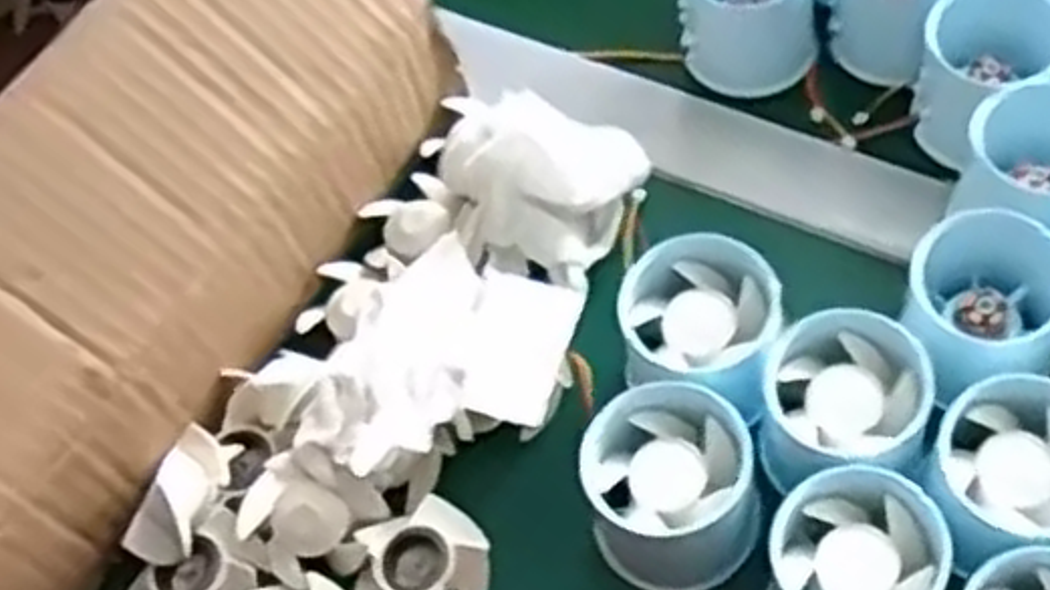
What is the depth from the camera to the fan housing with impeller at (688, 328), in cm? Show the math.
Edges: (746, 245), (747, 423)
Physical size across the view ≈ 6.0 cm
Size in the image = √((747 - 746)² + (423 - 245)²) = 178 px
Focal length ≈ 1310 px
Depth = focal length · physical size / size in the image = 1310 · 6.0 / 178 = 44.2 cm
